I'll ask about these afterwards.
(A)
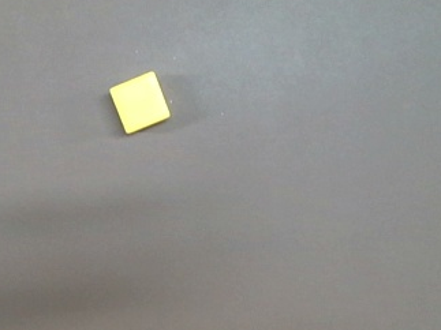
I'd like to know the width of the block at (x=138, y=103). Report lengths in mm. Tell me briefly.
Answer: Around 54 mm, I'd say.
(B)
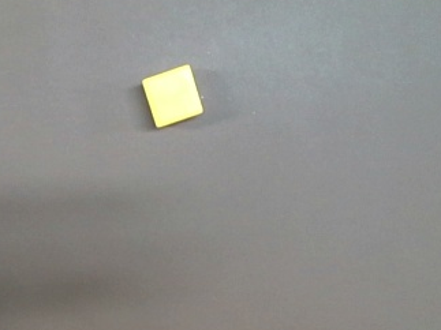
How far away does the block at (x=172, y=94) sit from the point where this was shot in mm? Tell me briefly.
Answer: The camera is 535 mm from the block at (x=172, y=94).
